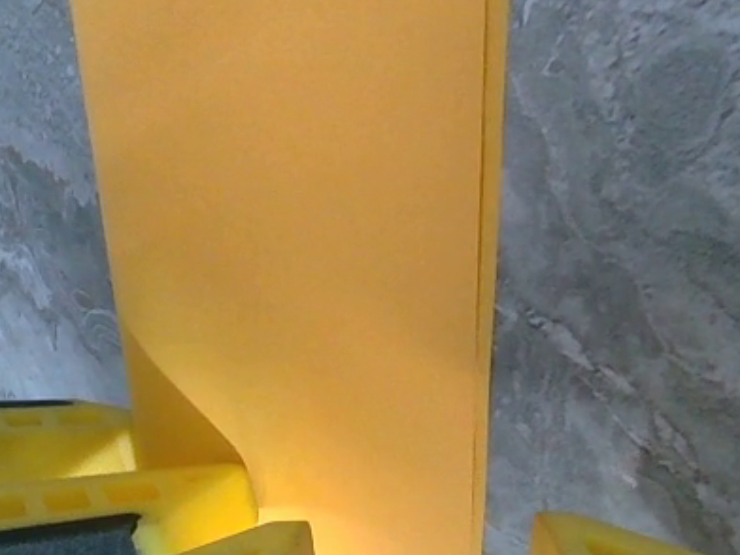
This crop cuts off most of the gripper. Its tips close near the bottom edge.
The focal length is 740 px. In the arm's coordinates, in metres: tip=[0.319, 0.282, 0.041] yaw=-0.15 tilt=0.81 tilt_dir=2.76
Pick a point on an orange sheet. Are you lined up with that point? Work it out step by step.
Orange sheet: at (293, 50)
Spot straight below the gripper: (539, 477)
Offset right in the image ≈ -0.048 m
Offset up in the image ≈ 0.063 m
Image right, in the arm's axes = (cos(yaw), sin(yaw)) = (cos(-0.15), sin(-0.15)) = (0.989, -0.149)
Image up, in the arm's axes = (-sin(yaw), cos(yaw)) = (0.149, 0.989)
Move = offset right × image right + offset up × image up = -0.048 × (0.989, -0.149) + 0.063 × (0.149, 0.989) = (-0.038, 0.069) m
New position = tip + move = (0.319, 0.282) + (-0.038, 0.069) = (0.281, 0.351) m
Length of the move = √((-0.038)² + 0.069²) = 0.079 m
Lined up (within 0.02 m)? 0.079 ≥ 0.02, so no
